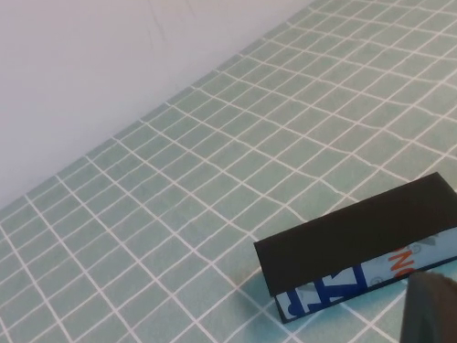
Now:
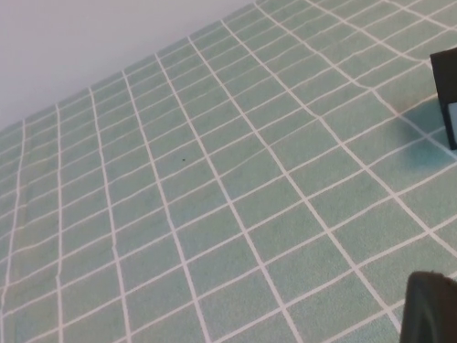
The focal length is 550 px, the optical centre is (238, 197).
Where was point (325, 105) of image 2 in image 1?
[174, 279]
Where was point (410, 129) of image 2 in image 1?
[249, 303]
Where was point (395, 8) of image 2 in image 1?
[216, 171]
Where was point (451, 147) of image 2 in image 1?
[283, 321]
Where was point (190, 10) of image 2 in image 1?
[25, 171]
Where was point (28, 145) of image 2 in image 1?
out of view
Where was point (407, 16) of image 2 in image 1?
[227, 181]
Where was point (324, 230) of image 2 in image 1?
out of view
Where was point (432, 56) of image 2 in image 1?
[256, 243]
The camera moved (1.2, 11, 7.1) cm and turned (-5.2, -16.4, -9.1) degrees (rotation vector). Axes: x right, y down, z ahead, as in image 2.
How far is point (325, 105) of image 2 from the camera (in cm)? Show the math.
Match in image 1: (174, 279)
Lens distortion: small
Without the rotation = (174, 279) rotated by (5.2, 16.4, 9.1) degrees = (324, 230)
Shift in y = 230 - 105 = 125 px
Pixels from centre = 230 - 197 = 33 px
Depth = (focal length * move down - pixels from centre * move ahead) / shift = (550 * 11 - 33 * 7.1) / 125 = (6050 - 234.3) / 125 = 5815.7 / 125 = 46.5 cm
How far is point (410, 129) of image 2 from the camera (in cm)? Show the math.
Match in image 1: (249, 303)
Lens distortion: small
Without the rotation = (249, 303) rotated by (5.2, 16.4, 9.1) degrees = (396, 269)
Shift in y = 269 - 129 = 140 px
Pixels from centre = 269 - 197 = 72 px
Depth = (focal length * move down - pixels from centre * move ahead) / shift = (550 * 11 - 72 * 7.1) / 140 = (6050 - 511.2) / 140 = 5538.8 / 140 = 39.6 cm
